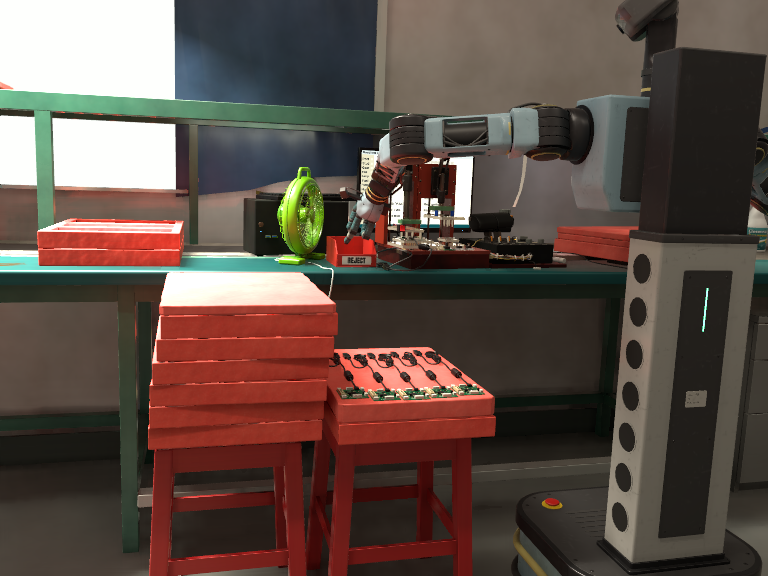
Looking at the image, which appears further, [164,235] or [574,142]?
[164,235]

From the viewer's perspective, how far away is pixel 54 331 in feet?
7.82

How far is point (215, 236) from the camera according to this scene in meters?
2.46

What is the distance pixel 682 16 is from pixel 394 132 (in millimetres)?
1844

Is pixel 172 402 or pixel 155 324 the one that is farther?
pixel 155 324

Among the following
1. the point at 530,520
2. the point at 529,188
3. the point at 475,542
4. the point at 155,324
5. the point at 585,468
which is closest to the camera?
the point at 530,520

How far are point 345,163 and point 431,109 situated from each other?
0.37m

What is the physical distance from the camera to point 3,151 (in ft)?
7.41

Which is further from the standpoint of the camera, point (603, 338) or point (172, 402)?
point (603, 338)

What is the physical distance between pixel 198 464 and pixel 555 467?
1.13 metres

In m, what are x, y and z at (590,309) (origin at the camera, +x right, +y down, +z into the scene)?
(0.818, 0.085, 2.860)

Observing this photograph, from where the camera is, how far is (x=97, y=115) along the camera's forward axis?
2256 mm

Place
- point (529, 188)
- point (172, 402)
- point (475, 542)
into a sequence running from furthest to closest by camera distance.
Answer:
point (529, 188), point (475, 542), point (172, 402)

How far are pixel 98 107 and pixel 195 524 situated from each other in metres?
1.19

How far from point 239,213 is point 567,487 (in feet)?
4.70

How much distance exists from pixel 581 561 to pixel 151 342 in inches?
61.25

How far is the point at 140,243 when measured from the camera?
179.7 cm

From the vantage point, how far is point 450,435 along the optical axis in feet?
4.82

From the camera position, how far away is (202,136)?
7.840 ft

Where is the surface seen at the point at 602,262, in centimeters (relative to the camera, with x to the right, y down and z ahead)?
(69.3, -8.1, 229.1)

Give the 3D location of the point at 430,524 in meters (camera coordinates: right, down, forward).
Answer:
(0.122, 0.618, 1.889)

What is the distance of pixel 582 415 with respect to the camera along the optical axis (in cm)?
291.3

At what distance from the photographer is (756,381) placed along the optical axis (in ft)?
7.62
